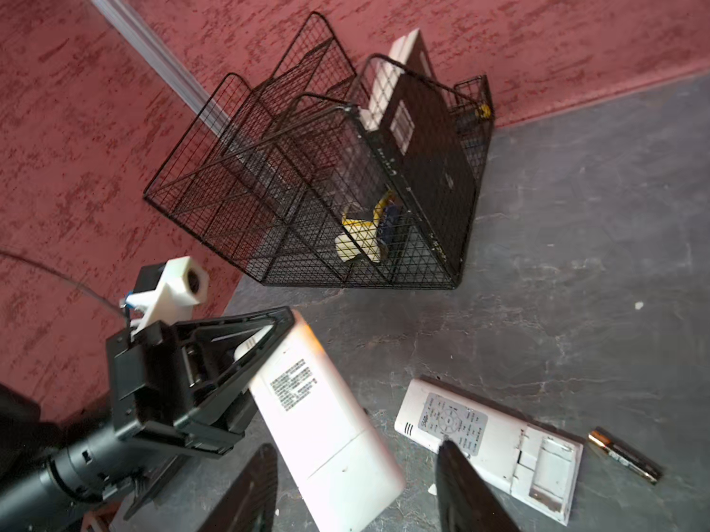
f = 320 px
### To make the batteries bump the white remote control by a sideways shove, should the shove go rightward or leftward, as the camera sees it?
leftward

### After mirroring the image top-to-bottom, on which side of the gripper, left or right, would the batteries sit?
right

